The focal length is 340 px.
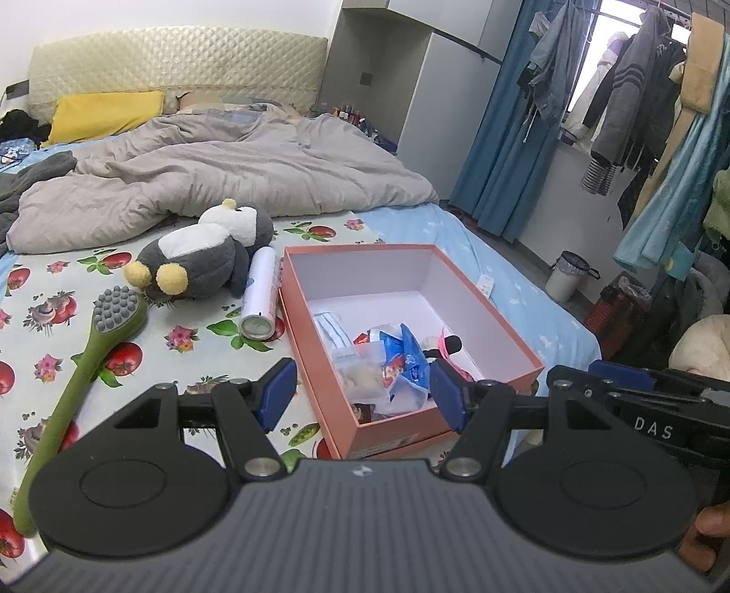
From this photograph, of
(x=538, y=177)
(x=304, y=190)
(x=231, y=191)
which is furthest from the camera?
(x=538, y=177)

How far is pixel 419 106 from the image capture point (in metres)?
1.92

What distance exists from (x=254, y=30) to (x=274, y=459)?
213.8cm

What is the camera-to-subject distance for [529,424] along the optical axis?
88 millimetres

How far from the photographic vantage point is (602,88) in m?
1.15

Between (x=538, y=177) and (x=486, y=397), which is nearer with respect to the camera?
(x=486, y=397)

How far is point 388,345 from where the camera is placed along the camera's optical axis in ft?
1.63

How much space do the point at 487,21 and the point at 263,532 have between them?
252.9cm

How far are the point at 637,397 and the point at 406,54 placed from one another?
7.385 ft

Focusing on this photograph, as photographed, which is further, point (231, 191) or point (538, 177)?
point (538, 177)

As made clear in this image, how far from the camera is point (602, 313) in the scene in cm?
146.4

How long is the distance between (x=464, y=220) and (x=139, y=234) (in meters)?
2.41

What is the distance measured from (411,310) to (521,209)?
2.02 meters

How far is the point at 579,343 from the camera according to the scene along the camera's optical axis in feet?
2.47

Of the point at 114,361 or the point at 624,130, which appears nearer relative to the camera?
the point at 114,361

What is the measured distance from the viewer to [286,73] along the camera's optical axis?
5.690 ft

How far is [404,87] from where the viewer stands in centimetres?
188.5

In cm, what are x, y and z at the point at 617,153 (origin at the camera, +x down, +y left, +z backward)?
(-44.8, -85.2, -84.6)

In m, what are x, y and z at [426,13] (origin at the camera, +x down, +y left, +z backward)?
(-1.540, -0.356, -1.451)

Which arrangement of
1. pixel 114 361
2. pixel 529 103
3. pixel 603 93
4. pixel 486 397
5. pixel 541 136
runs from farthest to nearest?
pixel 541 136, pixel 529 103, pixel 603 93, pixel 114 361, pixel 486 397

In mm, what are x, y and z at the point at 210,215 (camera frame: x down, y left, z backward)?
(-140, 301, -612)

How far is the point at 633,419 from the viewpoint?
12.1cm

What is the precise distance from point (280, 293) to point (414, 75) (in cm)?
181.9
